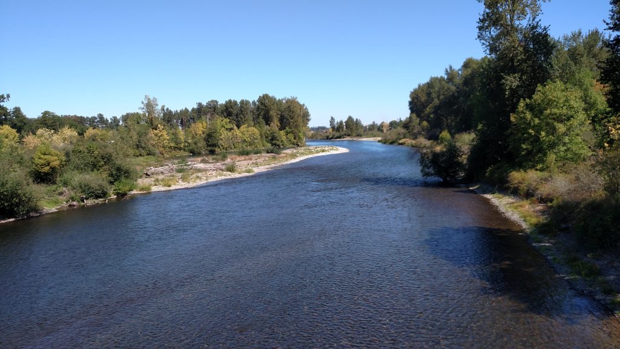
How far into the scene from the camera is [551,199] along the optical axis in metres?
24.6

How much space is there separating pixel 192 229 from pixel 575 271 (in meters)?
22.9

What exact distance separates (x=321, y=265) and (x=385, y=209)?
41.4 ft

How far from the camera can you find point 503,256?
18188mm

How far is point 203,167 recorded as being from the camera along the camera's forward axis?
199 feet

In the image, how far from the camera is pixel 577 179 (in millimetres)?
22172

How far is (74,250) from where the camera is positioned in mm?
22953

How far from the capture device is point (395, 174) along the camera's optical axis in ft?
164

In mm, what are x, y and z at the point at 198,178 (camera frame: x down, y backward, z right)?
(572, -52000, -16154)

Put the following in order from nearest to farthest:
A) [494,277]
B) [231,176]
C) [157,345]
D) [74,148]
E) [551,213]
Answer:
[157,345]
[494,277]
[551,213]
[74,148]
[231,176]

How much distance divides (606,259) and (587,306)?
11.7 ft

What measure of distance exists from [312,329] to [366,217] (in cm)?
1539

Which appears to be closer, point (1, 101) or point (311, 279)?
point (311, 279)

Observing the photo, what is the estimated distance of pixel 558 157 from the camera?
27812 millimetres

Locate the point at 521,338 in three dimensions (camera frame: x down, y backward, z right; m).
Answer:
(5.23, -11.42, 6.74)

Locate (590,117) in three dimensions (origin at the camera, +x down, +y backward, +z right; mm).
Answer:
(-4811, -30391, 23847)

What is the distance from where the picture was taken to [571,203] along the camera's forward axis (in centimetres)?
1983

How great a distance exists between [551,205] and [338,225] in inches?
550

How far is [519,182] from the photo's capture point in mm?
29312

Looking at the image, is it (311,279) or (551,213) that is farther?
(551,213)

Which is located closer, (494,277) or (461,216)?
(494,277)

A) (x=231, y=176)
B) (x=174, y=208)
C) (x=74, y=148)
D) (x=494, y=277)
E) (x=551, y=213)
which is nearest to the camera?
(x=494, y=277)

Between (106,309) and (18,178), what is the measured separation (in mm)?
24469
